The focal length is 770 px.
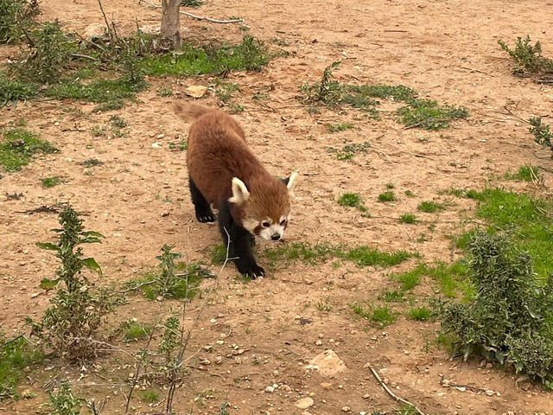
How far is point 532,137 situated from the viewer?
31.8ft

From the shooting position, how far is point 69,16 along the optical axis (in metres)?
13.2

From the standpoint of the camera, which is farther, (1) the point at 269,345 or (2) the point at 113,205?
(2) the point at 113,205

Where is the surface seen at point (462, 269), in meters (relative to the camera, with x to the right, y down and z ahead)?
(1.65, 0.55, 6.81)

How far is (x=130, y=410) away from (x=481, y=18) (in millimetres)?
11476

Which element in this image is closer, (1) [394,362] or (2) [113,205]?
(1) [394,362]

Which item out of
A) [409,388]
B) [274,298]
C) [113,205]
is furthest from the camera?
[113,205]

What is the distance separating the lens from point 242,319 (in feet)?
20.3

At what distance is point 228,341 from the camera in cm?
589

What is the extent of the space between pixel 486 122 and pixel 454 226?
297 centimetres

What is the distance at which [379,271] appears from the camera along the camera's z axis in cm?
691

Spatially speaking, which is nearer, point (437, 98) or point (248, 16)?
point (437, 98)

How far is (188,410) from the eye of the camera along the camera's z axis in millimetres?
5109

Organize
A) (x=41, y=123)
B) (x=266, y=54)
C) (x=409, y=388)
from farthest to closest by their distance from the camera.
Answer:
(x=266, y=54) > (x=41, y=123) > (x=409, y=388)

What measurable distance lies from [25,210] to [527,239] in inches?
194

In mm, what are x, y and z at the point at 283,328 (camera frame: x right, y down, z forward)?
(58, 957, 6078)

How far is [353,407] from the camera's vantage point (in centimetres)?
523

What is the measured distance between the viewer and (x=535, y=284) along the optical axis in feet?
18.4

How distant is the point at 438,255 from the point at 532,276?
65.8 inches

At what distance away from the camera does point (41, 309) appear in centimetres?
612

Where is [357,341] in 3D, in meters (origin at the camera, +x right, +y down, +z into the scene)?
(0.62, 1.03, 5.93)

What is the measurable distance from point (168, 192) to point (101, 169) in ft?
3.01

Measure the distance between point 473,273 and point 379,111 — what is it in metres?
5.03
